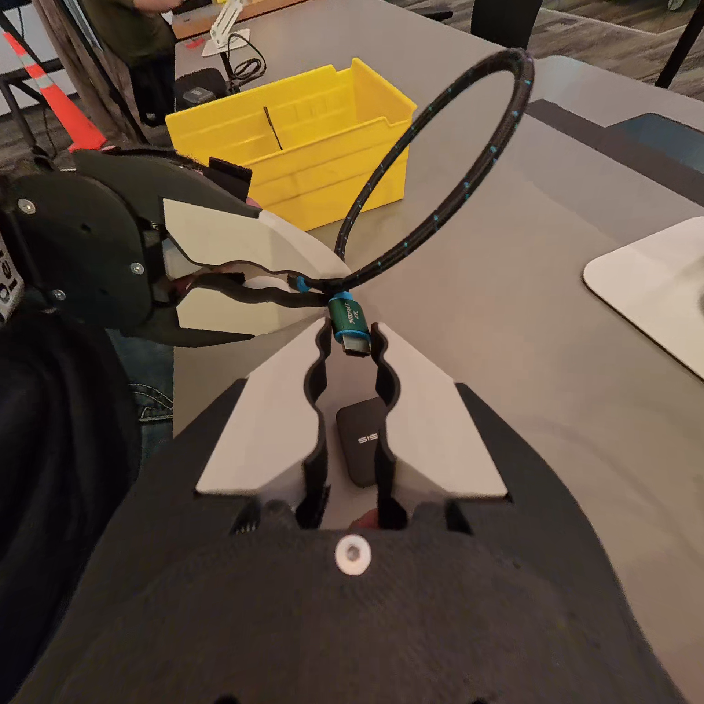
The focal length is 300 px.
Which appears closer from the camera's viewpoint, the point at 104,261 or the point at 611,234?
the point at 104,261

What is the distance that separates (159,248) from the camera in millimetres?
149

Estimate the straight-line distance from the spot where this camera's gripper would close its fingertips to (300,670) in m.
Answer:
0.127

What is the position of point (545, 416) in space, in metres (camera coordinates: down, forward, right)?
(0.049, 0.225, 0.147)

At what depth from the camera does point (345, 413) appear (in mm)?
237

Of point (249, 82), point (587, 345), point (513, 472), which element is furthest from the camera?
point (249, 82)

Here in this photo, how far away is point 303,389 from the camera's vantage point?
0.090m

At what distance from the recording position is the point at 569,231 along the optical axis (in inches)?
12.63

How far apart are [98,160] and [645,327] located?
0.375 m

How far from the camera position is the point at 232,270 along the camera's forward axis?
0.336 m

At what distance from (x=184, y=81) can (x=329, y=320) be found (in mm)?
1003

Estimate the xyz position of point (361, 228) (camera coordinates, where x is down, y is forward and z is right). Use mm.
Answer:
(-159, 380, 12)

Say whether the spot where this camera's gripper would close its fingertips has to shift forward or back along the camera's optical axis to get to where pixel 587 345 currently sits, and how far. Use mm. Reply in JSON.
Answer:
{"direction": "forward", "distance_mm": 97}

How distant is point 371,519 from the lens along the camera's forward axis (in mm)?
205

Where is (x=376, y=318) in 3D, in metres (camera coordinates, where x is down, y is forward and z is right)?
(-0.034, 0.299, 0.025)

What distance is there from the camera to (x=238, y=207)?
0.441 feet

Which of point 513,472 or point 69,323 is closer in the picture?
point 513,472

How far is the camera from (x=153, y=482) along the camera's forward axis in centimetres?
6.4

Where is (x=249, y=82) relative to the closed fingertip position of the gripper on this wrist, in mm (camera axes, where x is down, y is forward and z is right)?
(-706, 638, -274)

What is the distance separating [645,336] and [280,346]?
0.322 m

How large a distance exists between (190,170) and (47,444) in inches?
9.75

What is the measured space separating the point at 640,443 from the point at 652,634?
107mm

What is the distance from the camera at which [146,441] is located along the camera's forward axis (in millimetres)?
283

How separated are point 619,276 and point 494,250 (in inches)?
4.46

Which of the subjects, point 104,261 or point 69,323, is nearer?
point 104,261

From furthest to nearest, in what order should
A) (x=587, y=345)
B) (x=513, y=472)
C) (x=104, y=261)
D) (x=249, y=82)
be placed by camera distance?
(x=249, y=82), (x=587, y=345), (x=104, y=261), (x=513, y=472)

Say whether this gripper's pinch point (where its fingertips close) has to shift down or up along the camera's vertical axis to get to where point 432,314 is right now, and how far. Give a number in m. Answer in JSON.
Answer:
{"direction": "up", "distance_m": 0.022}
